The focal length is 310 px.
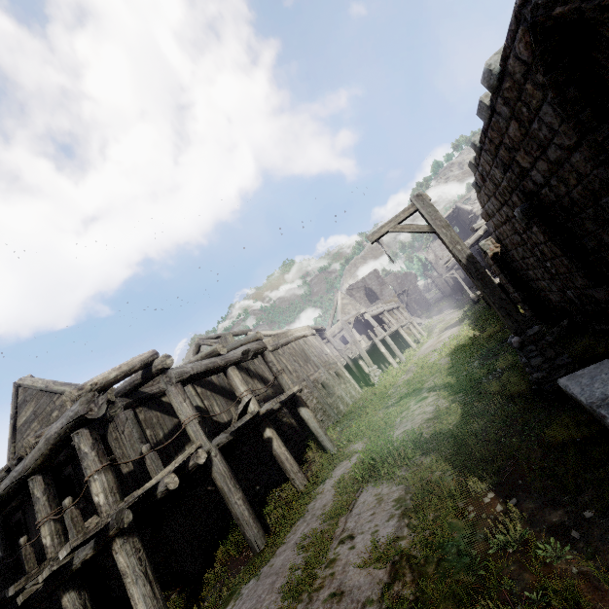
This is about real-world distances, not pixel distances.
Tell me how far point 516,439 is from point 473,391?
3.82m

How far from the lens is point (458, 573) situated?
3.44 metres

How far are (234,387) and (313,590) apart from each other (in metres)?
6.30

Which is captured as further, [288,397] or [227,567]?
[288,397]

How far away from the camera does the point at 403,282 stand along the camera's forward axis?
69.1 m

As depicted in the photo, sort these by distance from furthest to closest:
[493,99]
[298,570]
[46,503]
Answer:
[46,503]
[493,99]
[298,570]

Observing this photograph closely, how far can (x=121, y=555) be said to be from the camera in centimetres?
546

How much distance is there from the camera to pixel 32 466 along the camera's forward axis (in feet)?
22.9

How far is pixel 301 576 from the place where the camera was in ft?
16.3

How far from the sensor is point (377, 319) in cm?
3527

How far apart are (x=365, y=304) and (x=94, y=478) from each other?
144ft

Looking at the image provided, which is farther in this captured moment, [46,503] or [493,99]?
[46,503]

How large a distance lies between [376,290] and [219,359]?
39780mm

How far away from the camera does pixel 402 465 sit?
634cm

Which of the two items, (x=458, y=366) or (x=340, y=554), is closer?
(x=340, y=554)

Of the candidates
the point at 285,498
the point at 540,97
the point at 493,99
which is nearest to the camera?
the point at 540,97

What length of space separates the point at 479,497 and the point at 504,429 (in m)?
1.82

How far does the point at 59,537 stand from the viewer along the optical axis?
675 centimetres

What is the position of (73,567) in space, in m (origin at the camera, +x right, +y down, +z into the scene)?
(-4.44, 5.06, 5.97)

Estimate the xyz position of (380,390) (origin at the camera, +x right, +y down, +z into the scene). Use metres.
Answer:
(4.18, 4.72, 17.02)

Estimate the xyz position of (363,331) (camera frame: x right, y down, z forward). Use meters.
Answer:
(5.66, 2.60, 29.89)

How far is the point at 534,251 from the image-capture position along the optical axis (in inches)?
347

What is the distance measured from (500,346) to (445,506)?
8.65 metres
